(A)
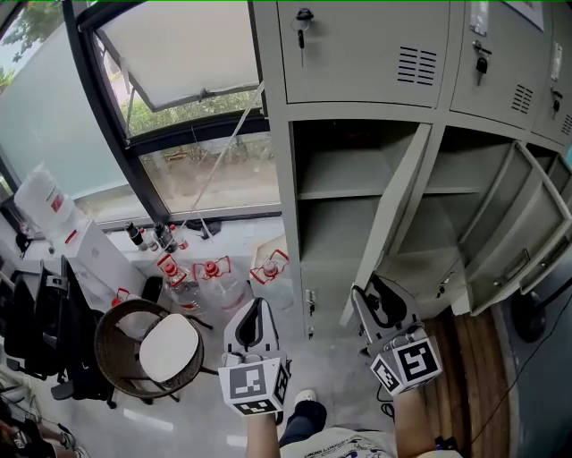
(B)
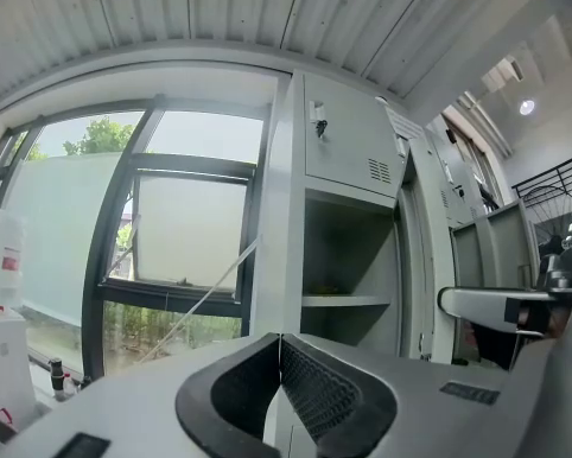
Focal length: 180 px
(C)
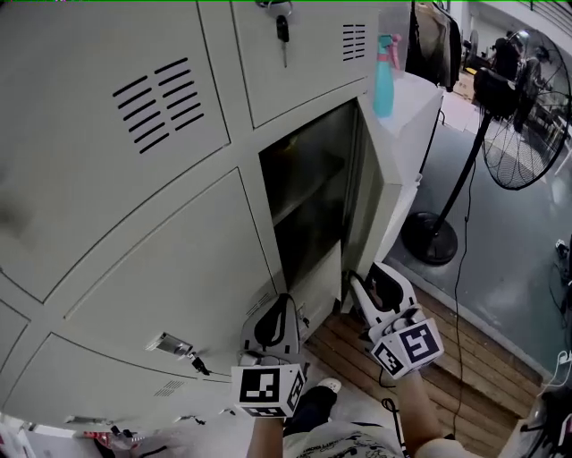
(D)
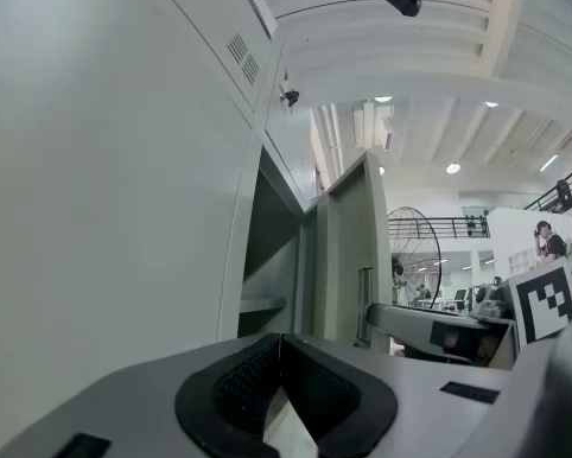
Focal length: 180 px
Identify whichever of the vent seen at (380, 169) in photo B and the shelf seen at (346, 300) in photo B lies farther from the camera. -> The vent
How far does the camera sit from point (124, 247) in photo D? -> 0.074 m
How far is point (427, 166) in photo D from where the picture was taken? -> 4.778 m
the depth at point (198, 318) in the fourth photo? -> 0.116 m
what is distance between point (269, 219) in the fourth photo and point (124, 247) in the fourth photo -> 0.430 m
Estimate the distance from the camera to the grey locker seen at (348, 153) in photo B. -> 0.419 m
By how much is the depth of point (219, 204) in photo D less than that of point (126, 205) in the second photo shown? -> 0.843 m
